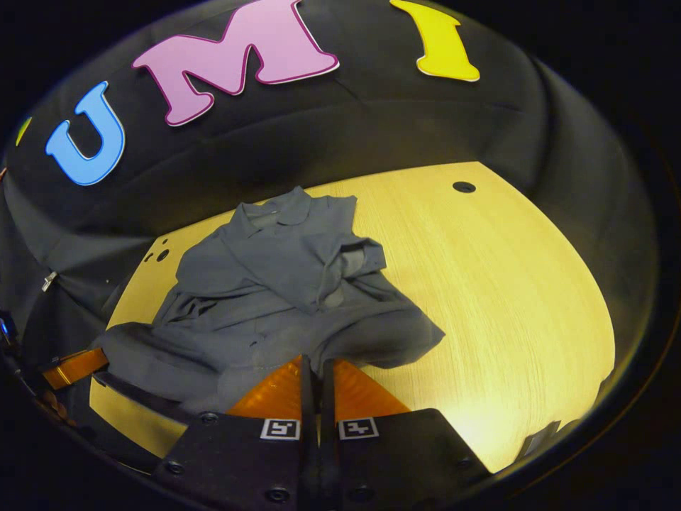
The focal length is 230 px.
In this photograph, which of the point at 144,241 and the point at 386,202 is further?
the point at 144,241

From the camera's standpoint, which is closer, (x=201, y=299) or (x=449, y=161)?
(x=201, y=299)

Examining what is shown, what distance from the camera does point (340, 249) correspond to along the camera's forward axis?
0.317 metres

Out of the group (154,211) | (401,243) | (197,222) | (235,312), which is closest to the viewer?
(235,312)

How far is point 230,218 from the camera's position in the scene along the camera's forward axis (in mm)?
570

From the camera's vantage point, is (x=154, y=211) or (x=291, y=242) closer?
(x=291, y=242)

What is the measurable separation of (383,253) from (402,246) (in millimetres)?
70

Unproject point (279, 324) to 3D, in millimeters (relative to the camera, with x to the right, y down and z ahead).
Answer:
(-82, 107, 289)

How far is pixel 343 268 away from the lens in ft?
1.031

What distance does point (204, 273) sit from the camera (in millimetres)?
362

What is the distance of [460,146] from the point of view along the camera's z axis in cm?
46.7

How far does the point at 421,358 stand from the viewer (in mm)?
222

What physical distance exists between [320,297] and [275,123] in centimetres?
38.0

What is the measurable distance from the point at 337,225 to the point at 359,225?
0.044 metres

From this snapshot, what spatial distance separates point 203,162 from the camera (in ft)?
1.345

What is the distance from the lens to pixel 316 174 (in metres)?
0.519

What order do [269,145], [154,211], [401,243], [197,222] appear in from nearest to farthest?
[401,243], [269,145], [154,211], [197,222]

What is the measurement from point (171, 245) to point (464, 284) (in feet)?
2.500

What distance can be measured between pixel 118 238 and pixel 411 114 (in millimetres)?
1039

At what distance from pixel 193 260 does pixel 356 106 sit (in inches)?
19.44

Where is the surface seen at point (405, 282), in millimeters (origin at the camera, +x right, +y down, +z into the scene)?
(91, 41, 307)

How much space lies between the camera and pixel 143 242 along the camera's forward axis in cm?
62.6

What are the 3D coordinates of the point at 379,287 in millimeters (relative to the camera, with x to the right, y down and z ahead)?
(51, 46, 288)
